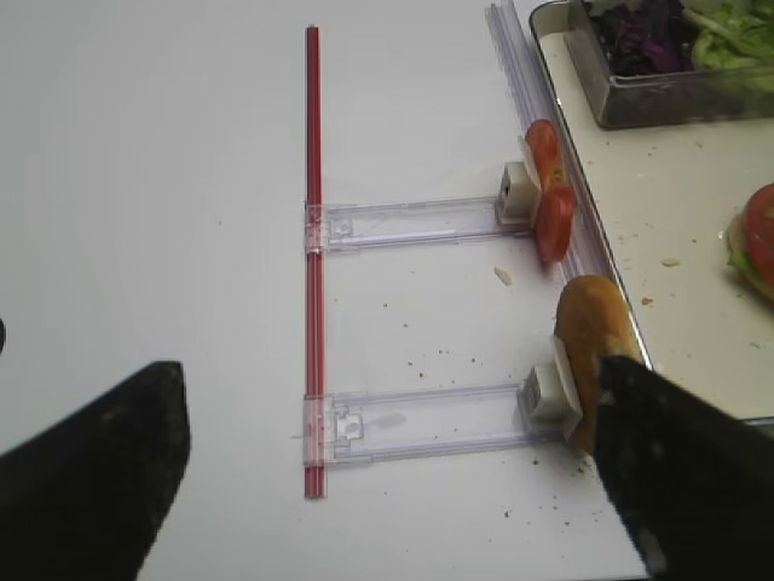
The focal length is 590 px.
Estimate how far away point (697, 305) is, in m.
0.36
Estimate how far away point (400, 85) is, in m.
0.48
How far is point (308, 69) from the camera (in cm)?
49.1
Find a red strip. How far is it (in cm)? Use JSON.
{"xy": [316, 356], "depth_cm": 35.2}
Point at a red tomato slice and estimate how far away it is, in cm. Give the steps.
Pixel: (558, 202)
Opposite edges: (548, 262), (559, 185)
Span in pixels = √((559 − 548)² + (262 − 185)²) = 78 px
Real span ≈ 4.9 cm
Distance from the camera = focal length × real span / span in pixels = 590 × 4.9 / 78 = 37.1 cm
